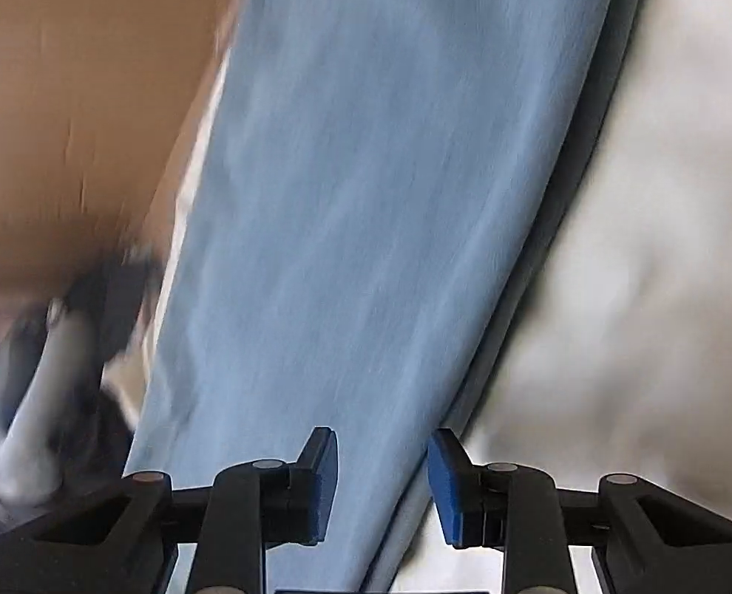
Question: I'd like the distance from the camera to the spot at pixel [39, 205]. [mm]
Answer: Seen from the camera, the spot at pixel [39, 205] lies at a depth of 530 mm.

Question: How far from the camera would you say the spot at pixel [719, 180] is, in mm?
Answer: Seen from the camera, the spot at pixel [719, 180] lies at a depth of 100 mm.

Question: How far away from the viewer does the spot at pixel [199, 5] sit, in mm?
Answer: The camera sees the spot at pixel [199, 5] at a depth of 349 mm.

Question: From where the camera sits, does the spot at pixel [307, 23] lie nearer than the spot at pixel [517, 236]? True or false?
Answer: false

Question: How far does the spot at pixel [492, 153] lie from the point of view of this shot, in mm?
Answer: The camera's distance to the spot at pixel [492, 153] comes out to 151 mm.

Question: what is distance between the spot at pixel [199, 5] and the spot at pixel [167, 103]
[mm]
Answer: Going straight from the spot at pixel [199, 5] to the spot at pixel [167, 103] covers 112 mm.

Question: What's the range from the camera to the spot at pixel [167, 103], in mm?
Answer: The camera sees the spot at pixel [167, 103] at a depth of 439 mm.

Question: How far is the spot at pixel [39, 205] from the spot at pixel [492, 153], in mm?
Answer: A straight line from the spot at pixel [39, 205] to the spot at pixel [492, 153] would be 555 mm long.

